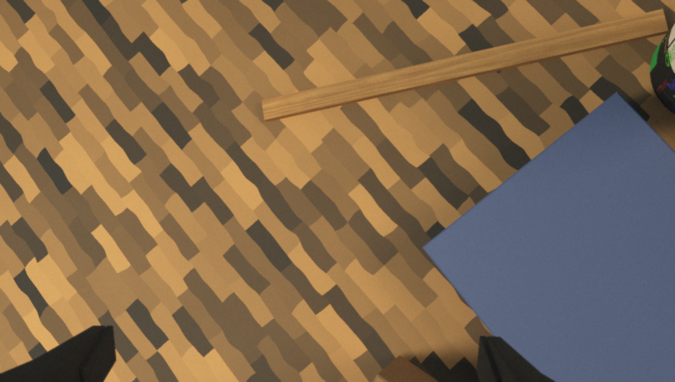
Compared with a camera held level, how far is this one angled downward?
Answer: 75°
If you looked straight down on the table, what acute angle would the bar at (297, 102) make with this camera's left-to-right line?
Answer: 9°
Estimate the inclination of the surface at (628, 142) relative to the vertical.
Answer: 90°
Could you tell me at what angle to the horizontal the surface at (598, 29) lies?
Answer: 0°
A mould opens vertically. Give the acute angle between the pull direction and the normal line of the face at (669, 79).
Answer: 90°
